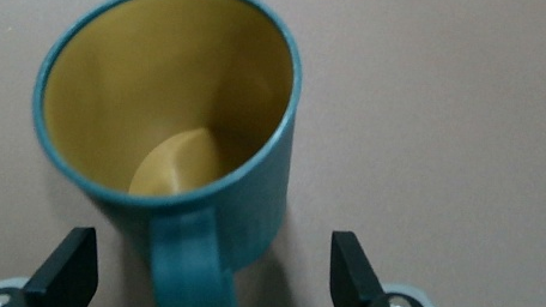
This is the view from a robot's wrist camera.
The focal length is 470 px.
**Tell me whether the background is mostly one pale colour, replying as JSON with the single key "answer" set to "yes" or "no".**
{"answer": "yes"}

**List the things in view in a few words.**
Mug, two gripper fingers

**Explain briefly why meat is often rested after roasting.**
Resting helps the meat keep more of its juices when it is cut.

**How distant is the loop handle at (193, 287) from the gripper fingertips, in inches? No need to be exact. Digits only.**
2

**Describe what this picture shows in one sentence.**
A blue-green mug with a yellow inside is seen from above, with two black gripper fingers at the bottom edge.

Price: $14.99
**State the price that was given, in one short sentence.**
The price is $14.99.

